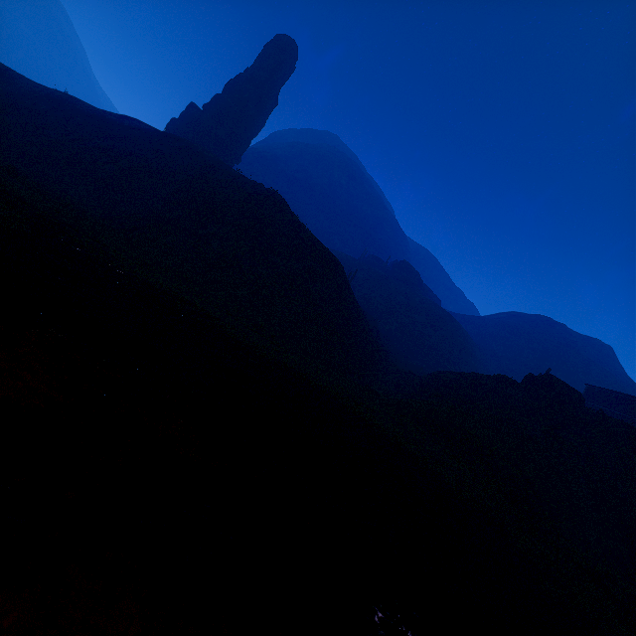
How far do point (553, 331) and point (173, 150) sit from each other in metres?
87.2

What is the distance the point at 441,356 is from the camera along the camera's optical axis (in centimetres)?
5544

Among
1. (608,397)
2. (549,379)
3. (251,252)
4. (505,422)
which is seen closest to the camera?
(505,422)

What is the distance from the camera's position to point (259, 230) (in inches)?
1183

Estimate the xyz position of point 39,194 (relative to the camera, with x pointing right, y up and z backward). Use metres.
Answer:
(-16.57, 7.36, -18.91)

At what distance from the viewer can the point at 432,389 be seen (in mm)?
27719

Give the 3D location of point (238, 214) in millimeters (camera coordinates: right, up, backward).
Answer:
(-7394, 9598, -29391)

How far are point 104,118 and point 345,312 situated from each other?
118 ft

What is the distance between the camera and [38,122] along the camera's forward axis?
30.0 m

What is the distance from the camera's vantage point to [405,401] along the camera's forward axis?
808 inches

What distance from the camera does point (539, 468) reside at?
18.0 m

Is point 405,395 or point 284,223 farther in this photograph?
point 284,223

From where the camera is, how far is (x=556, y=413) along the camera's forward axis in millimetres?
22672

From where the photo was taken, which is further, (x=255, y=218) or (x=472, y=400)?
(x=255, y=218)

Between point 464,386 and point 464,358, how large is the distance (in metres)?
34.6

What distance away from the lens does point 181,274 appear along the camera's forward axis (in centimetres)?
1964

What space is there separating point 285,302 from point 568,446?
840 inches

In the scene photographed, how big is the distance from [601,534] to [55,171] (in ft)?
146

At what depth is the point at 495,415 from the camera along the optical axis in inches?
884

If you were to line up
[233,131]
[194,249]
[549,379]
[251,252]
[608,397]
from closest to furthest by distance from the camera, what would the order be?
1. [194,249]
2. [251,252]
3. [549,379]
4. [608,397]
5. [233,131]

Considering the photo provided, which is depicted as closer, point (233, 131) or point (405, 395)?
point (405, 395)

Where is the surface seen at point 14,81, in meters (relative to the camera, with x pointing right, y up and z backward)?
(-32.70, 25.42, -34.25)

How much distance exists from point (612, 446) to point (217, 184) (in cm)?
4044
